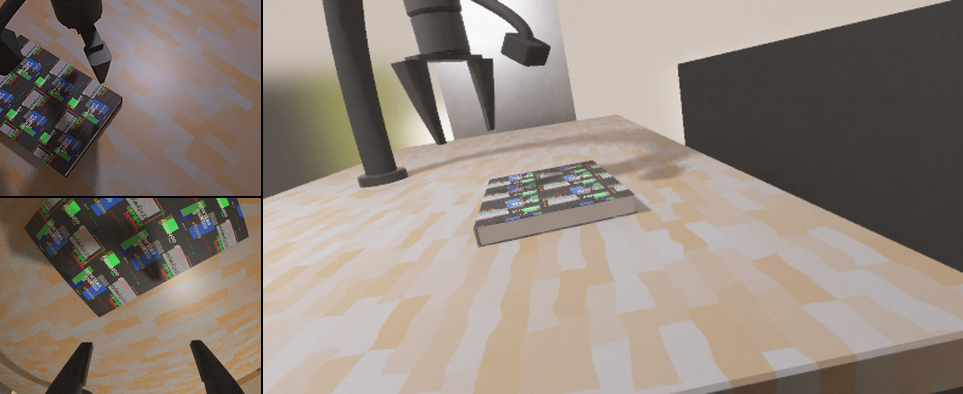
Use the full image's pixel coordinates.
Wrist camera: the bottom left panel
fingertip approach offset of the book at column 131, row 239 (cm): 6.9
